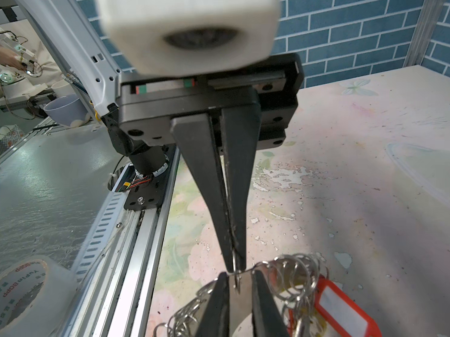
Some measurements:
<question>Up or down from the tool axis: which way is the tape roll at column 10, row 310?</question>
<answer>down</answer>
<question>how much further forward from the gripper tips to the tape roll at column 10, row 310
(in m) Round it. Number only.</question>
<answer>0.10</answer>
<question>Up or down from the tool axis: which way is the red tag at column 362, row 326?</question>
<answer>down</answer>
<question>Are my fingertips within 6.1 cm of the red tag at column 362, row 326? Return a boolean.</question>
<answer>false</answer>
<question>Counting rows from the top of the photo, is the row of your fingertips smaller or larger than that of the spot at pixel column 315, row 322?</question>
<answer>smaller</answer>
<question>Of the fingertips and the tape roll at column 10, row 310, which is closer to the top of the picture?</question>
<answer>the fingertips</answer>
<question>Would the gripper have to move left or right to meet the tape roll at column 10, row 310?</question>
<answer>left</answer>
